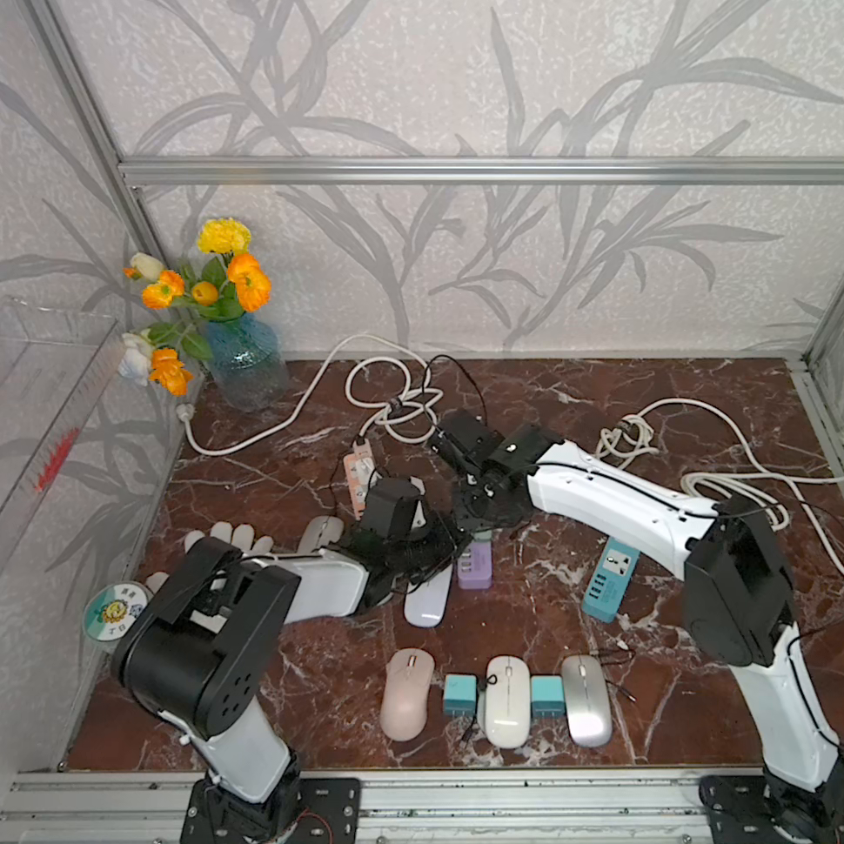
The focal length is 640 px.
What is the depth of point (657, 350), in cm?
127.5
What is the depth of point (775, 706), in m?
0.591
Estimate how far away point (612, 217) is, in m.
1.058
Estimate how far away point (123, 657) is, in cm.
47.8
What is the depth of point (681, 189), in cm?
102.0
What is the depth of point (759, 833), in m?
0.735
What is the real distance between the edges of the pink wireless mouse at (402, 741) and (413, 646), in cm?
11.2
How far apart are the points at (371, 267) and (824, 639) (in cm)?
90.9
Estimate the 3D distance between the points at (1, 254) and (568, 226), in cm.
78.6
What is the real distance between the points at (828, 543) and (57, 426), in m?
1.034
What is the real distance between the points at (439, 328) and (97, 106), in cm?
62.4
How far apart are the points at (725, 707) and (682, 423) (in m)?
0.475
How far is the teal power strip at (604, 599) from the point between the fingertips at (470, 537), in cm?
20.9
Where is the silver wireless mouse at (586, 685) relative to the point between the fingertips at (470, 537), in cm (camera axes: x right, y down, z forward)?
15.2, 16.8, -11.8
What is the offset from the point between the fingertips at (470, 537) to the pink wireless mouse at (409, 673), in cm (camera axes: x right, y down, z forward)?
-7.7, 15.3, -11.7
